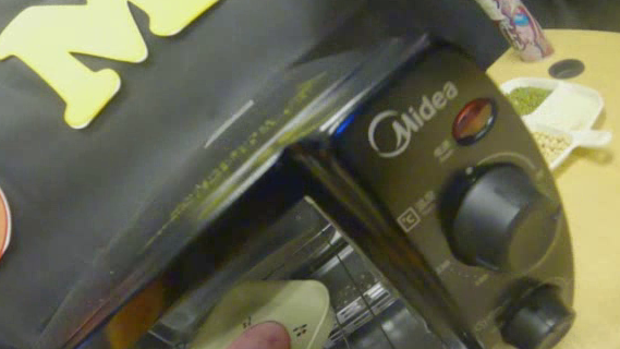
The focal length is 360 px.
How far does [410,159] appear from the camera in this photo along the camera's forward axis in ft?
0.306

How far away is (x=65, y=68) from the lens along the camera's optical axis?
1.369ft

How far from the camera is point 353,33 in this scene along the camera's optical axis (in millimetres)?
506

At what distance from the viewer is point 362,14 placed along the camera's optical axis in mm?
502

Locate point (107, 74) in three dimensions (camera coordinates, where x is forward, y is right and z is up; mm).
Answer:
(438, -284, 182)

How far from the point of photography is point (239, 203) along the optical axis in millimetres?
92

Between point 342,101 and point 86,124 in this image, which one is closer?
point 342,101

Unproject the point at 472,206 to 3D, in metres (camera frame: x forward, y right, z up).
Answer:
(0.097, 0.049, -0.009)

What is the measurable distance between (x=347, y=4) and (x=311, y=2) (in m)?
0.057

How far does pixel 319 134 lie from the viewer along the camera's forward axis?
88 mm

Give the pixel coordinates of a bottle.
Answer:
[505,10]

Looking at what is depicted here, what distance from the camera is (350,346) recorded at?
21.4 centimetres

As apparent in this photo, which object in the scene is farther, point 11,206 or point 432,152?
point 11,206

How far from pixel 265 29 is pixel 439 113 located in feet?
1.503

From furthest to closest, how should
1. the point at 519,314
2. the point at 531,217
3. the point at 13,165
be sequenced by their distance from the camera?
1. the point at 13,165
2. the point at 519,314
3. the point at 531,217

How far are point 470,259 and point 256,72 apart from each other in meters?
0.455

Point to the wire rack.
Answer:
(396, 337)

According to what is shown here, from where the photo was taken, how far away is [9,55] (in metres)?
0.382

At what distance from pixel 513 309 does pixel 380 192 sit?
9.3 centimetres
